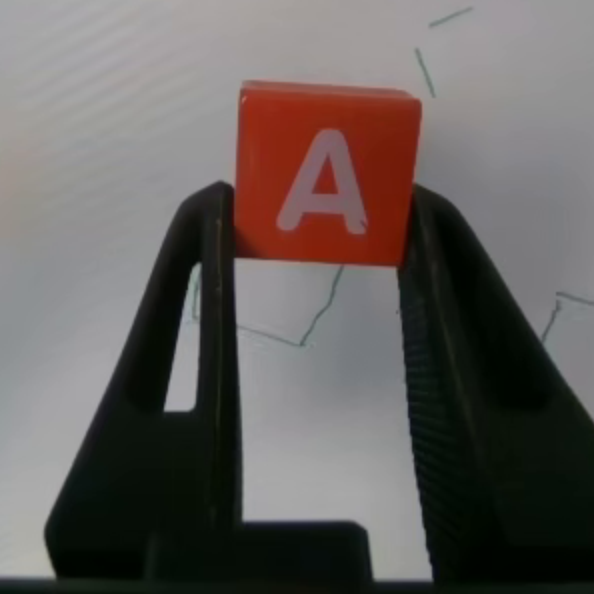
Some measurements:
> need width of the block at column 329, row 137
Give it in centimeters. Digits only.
2.9
